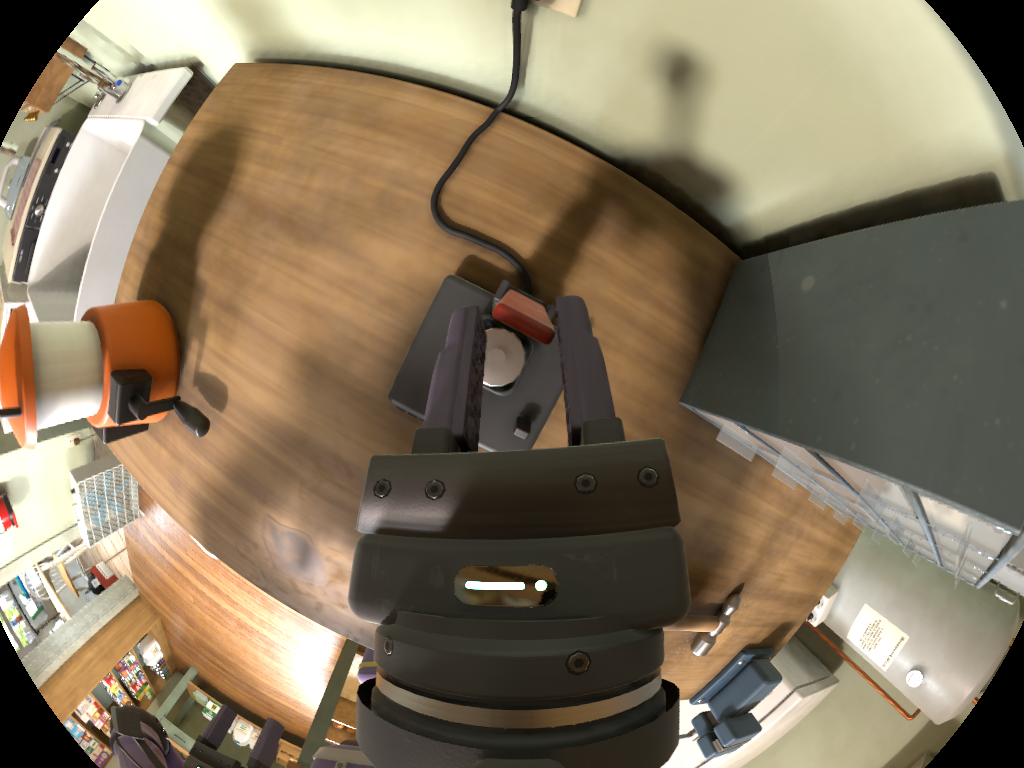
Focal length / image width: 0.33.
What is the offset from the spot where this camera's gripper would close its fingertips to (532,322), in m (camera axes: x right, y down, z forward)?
(0.004, 0.006, -0.019)

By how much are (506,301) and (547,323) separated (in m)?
0.02

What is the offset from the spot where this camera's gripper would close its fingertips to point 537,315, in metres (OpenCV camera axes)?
(0.007, 0.000, -0.003)

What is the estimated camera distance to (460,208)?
258 mm

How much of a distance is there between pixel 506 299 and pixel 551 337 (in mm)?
25

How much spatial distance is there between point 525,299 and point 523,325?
5.8 centimetres

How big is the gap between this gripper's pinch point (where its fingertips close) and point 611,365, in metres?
0.17

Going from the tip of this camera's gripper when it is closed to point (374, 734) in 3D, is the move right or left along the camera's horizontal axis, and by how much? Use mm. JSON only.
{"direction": "left", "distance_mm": 25}

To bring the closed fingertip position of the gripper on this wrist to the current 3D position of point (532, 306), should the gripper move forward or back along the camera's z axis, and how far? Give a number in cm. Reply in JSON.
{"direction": "forward", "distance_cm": 1.9}

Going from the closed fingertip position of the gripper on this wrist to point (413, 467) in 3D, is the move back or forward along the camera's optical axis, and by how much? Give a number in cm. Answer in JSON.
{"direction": "back", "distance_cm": 5.5}

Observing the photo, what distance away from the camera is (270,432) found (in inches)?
10.53

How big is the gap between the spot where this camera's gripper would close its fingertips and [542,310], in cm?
2.9

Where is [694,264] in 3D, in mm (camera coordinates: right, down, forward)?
(173, -113, 277)

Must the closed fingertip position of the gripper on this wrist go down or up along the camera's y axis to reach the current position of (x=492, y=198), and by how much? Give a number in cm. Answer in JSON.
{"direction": "up", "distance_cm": 13.1}

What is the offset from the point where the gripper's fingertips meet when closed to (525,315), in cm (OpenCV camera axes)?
(0.1, 0.3, -1.9)

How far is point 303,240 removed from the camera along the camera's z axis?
24.9cm

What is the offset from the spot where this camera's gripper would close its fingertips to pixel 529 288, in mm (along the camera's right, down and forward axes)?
(11, -50, 132)

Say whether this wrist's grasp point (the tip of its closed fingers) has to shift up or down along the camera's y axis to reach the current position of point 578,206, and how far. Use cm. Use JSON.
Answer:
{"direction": "up", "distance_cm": 12.8}

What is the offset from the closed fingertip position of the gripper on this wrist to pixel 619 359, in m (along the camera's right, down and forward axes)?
(0.090, 0.005, 0.154)

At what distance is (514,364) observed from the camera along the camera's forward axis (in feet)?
0.62
